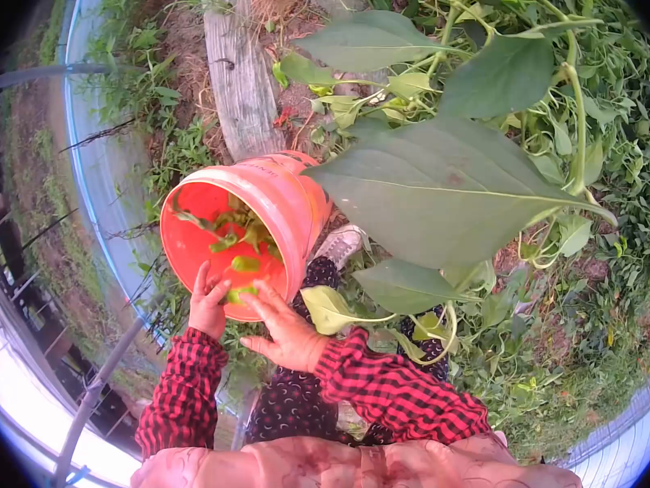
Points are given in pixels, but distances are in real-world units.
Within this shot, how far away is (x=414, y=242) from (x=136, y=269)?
0.80 meters

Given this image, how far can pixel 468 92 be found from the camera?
157mm

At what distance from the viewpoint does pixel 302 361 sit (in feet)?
0.91

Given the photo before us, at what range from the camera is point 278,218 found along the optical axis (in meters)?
0.37

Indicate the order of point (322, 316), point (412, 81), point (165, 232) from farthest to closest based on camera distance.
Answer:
1. point (165, 232)
2. point (412, 81)
3. point (322, 316)

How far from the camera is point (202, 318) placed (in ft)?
1.10

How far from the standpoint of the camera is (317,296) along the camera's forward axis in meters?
0.29

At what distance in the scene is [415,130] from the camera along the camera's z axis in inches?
4.49

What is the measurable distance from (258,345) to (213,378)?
0.11 m

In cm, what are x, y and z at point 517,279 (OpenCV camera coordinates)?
(65.2, 11.9, 66.2)

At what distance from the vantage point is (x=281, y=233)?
375 mm

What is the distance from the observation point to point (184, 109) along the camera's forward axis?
654 millimetres

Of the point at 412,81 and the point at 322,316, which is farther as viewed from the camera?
the point at 412,81

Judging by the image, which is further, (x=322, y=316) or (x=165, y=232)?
(x=165, y=232)

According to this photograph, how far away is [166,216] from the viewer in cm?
42.4

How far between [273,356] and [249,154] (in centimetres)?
56.6

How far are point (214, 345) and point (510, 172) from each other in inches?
15.47

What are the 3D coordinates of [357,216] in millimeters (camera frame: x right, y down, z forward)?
(18, -15, 137)

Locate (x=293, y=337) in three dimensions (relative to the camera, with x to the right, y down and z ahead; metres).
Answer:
(-0.039, 0.113, 0.289)

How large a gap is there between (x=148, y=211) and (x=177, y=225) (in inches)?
12.14

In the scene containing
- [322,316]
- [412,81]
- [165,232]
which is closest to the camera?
[322,316]

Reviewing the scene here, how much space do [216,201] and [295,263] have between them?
33.9 cm
